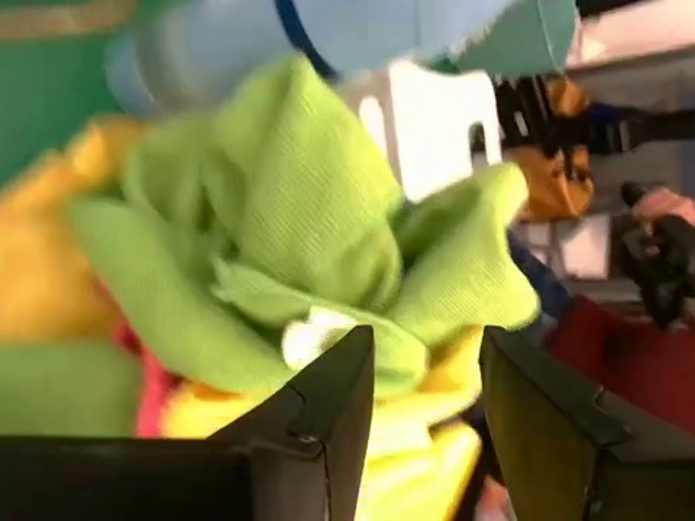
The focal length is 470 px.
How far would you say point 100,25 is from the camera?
23.7 centimetres

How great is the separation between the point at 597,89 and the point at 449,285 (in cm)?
151.6

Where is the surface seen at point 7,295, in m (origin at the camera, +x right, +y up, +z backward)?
(-0.135, -0.014, -0.192)

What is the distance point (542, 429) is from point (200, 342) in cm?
13.0

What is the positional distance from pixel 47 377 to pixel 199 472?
6.89 inches

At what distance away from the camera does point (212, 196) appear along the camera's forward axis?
193 mm

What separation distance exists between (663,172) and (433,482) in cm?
170.5

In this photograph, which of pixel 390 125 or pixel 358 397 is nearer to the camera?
pixel 358 397

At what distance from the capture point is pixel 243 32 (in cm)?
18.3

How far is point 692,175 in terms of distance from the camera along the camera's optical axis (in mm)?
1482

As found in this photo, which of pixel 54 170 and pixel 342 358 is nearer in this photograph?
pixel 342 358

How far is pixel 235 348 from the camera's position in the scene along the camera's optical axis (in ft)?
0.566

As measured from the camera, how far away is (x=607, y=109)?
839 mm

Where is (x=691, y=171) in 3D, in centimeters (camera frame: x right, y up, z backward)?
(113.9, 29.5, -148.4)

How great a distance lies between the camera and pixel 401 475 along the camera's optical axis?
0.243 metres

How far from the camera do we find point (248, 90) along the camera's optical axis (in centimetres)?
17.0

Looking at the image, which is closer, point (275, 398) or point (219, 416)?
point (275, 398)

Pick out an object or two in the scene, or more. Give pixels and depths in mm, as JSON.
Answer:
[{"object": "blue bottle", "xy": [325, 35], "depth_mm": 167}]
